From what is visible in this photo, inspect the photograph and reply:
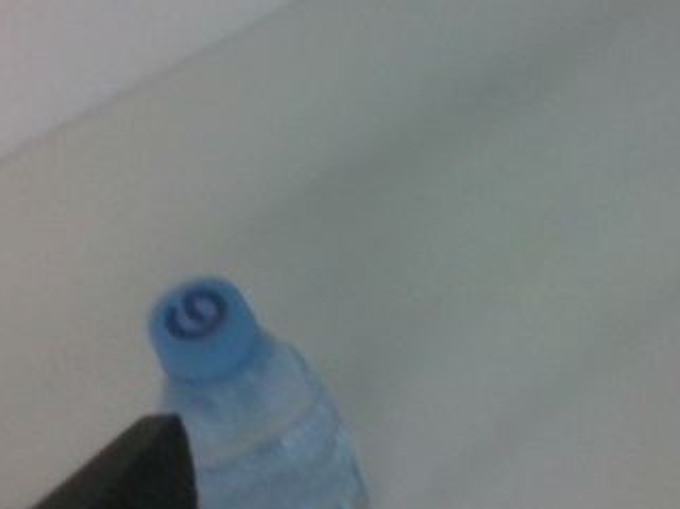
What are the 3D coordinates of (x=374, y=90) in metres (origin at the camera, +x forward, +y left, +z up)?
(0.639, -0.022, 0.109)

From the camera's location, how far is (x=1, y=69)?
59.9 cm

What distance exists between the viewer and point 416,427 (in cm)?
45.9

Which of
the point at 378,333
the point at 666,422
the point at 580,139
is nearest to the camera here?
the point at 666,422

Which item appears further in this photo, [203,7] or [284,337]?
[203,7]

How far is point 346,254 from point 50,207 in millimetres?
201

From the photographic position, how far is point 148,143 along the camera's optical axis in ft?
2.126

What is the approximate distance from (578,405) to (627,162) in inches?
6.58

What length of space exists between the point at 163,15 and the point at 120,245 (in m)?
0.161

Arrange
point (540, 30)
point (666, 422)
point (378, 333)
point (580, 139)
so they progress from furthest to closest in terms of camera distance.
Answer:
point (540, 30) → point (580, 139) → point (378, 333) → point (666, 422)

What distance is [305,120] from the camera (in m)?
0.633

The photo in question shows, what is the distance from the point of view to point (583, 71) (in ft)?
1.997

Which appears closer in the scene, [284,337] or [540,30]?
[284,337]

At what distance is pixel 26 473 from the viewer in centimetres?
49.1

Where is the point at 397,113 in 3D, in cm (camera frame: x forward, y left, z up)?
(61.9, -3.7, 9.1)

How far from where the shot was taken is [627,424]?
436 millimetres

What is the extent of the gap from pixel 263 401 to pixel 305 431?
0.095 feet

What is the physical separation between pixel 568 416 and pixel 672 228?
13.0 centimetres

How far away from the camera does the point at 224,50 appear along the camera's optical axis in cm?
69.3

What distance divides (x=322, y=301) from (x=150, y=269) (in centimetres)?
10.9

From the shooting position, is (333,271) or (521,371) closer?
(521,371)

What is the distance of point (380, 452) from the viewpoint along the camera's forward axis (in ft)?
1.492

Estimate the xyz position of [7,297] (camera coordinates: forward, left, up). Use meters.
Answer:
(0.576, 0.188, -0.024)
